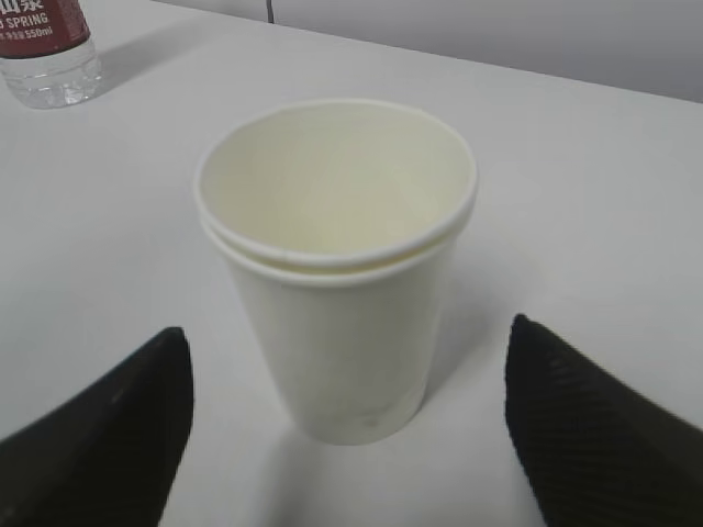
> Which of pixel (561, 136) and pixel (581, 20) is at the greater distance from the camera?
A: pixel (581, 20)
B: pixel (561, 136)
A
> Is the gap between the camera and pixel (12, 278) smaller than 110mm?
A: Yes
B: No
B
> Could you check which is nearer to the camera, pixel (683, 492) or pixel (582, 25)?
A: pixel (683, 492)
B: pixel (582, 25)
A
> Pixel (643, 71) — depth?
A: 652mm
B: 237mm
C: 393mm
C
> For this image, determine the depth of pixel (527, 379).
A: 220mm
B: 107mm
B
